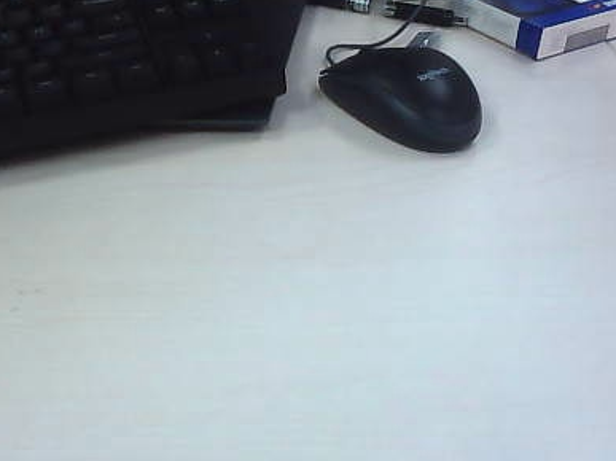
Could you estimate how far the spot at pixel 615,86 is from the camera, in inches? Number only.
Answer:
18.1
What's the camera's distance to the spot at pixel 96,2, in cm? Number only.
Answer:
43.9
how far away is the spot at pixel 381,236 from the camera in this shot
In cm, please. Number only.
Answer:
33.9
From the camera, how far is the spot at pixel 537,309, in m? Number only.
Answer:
0.301
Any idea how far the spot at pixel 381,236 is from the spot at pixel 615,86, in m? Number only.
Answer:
0.217
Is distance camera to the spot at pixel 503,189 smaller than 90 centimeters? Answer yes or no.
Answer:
Yes.
